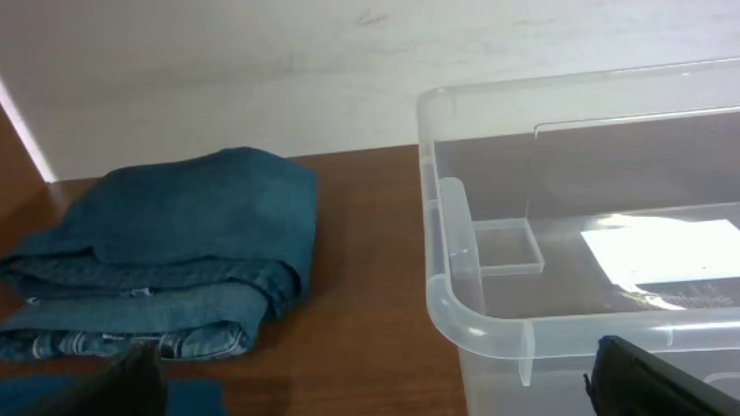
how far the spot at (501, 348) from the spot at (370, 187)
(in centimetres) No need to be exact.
Approx. 37 centimetres
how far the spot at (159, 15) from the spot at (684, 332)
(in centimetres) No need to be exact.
Approx. 62 centimetres
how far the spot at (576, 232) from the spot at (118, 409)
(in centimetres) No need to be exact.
Approx. 38 centimetres
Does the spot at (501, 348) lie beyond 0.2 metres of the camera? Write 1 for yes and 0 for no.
0
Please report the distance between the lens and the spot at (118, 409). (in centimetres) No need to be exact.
Approx. 8 centimetres
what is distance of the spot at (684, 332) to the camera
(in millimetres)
Approx. 166 millimetres
